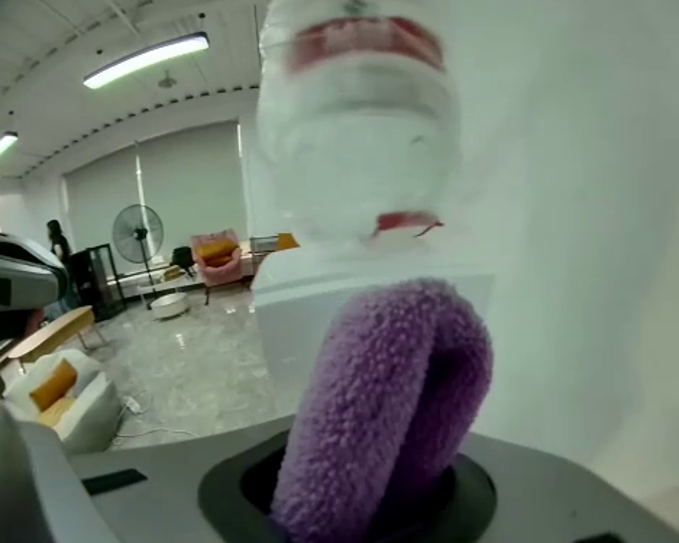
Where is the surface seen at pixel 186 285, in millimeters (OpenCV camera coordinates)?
(-2454, 172, 3163)

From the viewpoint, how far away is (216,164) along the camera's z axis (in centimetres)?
301.6

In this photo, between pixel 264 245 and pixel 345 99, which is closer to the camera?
pixel 345 99

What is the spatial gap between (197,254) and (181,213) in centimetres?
106.8

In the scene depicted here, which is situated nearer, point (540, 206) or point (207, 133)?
point (540, 206)

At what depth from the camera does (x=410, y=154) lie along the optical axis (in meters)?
0.21

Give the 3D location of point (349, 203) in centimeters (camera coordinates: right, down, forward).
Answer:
(1.1, -7.6, 24.1)

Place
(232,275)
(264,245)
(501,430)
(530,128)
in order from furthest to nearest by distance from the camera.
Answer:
(264,245) > (232,275) > (501,430) > (530,128)

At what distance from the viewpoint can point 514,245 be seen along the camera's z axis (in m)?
0.42

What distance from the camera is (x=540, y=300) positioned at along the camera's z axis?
36.1cm

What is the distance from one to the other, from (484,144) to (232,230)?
129.94 inches

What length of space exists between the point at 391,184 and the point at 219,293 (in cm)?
322.4

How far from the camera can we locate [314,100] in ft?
0.67

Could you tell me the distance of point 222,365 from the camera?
4.470ft

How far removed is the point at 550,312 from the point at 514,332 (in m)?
0.11

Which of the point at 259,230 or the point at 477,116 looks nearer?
the point at 477,116

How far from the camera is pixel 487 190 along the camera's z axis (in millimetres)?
482

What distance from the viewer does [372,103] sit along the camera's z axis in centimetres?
18.5

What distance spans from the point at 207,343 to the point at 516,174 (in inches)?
83.87

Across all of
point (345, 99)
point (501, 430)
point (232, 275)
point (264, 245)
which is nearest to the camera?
point (345, 99)

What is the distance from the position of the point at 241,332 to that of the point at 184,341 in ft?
1.78

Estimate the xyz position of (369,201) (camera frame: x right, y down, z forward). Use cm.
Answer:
(3.2, -7.5, 23.2)

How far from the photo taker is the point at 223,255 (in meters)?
2.76
